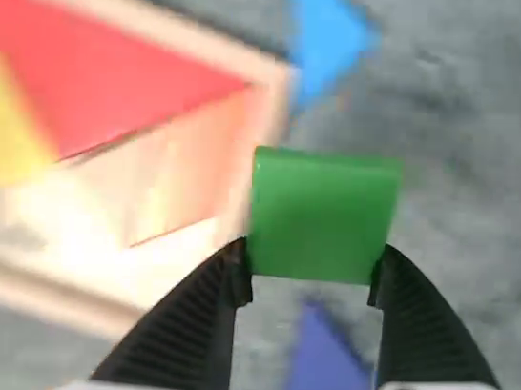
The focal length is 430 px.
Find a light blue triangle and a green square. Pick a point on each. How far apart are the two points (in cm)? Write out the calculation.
Light blue triangle: at (324, 30), depth ≈ 13.3 cm
Green square: at (320, 215), depth ≈ 11.6 cm
Offset across the image ≈ 5.5 cm
Depth offset = 13.3 − 11.6 = 1.7 cm
Straight-line distance = √(offset across the image² + depth offset²) = √(5.5² + 1.7²) = 5.8 cm
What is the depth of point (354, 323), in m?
0.17
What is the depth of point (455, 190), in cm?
15.8
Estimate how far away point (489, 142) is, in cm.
15.2
